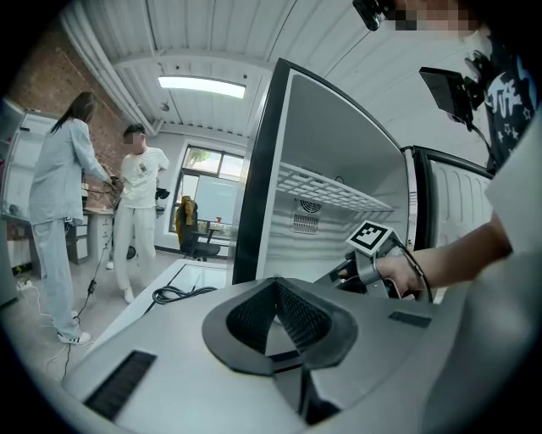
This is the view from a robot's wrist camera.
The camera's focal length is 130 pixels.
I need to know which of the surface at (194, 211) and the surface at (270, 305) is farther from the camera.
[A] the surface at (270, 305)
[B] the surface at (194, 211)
B
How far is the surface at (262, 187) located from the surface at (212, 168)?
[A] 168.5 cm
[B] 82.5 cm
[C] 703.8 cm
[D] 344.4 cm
D
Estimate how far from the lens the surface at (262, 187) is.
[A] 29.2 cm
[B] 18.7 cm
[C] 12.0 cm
C
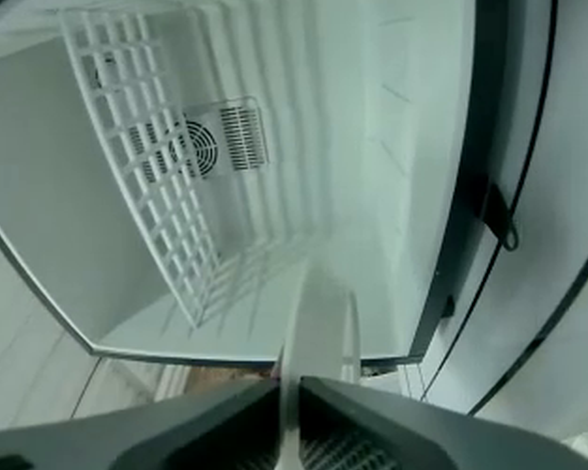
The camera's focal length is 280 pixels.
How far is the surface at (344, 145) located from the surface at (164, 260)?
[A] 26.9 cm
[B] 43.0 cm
A
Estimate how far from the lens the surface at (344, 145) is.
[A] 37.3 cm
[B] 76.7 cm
A
